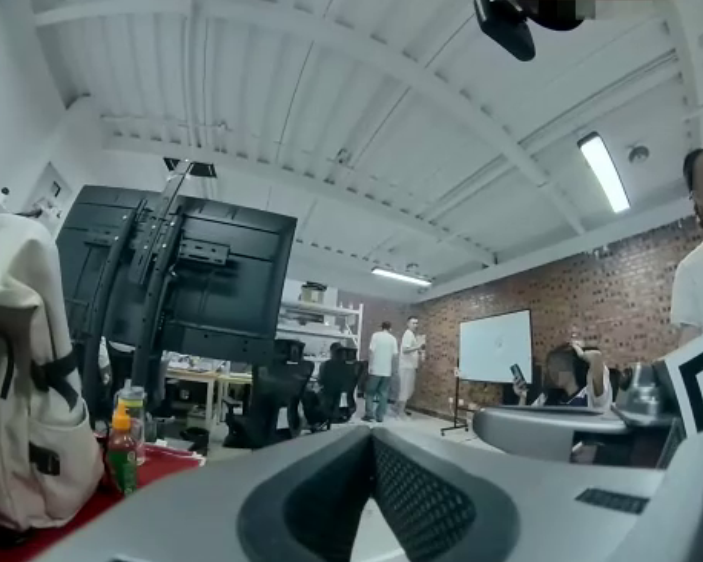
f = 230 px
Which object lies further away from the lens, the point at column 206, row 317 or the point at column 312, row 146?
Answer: The point at column 312, row 146.
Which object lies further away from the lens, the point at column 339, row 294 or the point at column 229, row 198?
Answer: The point at column 339, row 294.
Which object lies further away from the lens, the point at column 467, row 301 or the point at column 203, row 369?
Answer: The point at column 467, row 301.
